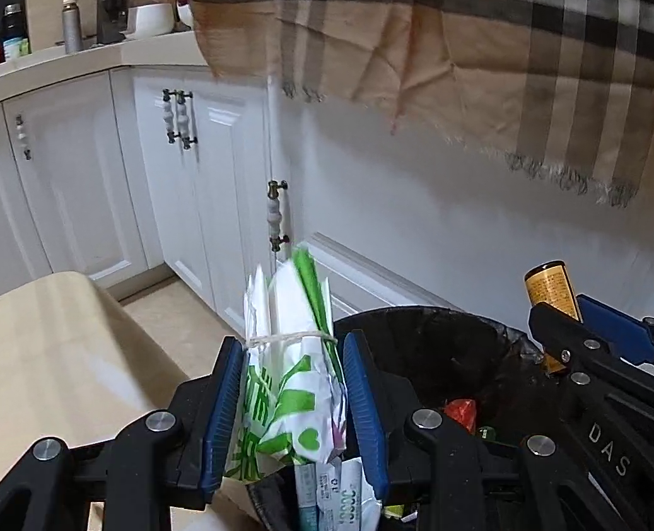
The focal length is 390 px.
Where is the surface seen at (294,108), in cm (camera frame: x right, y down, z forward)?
(-4.1, -20.9, 48.7)

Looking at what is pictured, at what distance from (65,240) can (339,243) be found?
83.5 centimetres

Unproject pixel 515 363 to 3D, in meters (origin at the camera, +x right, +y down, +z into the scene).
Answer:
(0.183, 0.095, 0.333)

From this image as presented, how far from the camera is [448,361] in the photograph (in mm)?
384

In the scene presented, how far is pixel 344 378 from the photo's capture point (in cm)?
11.2

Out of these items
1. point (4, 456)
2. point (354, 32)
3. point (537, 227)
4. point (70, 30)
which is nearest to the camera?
point (4, 456)

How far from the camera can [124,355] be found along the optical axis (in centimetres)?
21.7

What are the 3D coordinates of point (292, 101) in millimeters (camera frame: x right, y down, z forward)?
(-44, -219, 485)

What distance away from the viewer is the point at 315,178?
518mm

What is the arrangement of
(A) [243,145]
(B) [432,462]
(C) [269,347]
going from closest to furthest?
1. (B) [432,462]
2. (C) [269,347]
3. (A) [243,145]

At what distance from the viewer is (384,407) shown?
8.5 cm

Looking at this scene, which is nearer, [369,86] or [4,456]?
[4,456]

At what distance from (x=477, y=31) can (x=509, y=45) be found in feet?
0.092

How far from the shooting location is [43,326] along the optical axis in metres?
0.223

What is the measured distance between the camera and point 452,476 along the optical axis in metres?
0.061

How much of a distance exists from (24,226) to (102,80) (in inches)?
17.38

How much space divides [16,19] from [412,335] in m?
1.620

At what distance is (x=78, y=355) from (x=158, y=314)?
994 millimetres

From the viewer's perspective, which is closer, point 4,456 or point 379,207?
point 4,456

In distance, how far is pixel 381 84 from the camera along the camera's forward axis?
303 mm

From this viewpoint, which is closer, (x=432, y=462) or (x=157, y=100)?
(x=432, y=462)

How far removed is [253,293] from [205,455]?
0.217 ft

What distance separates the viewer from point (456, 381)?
388 mm
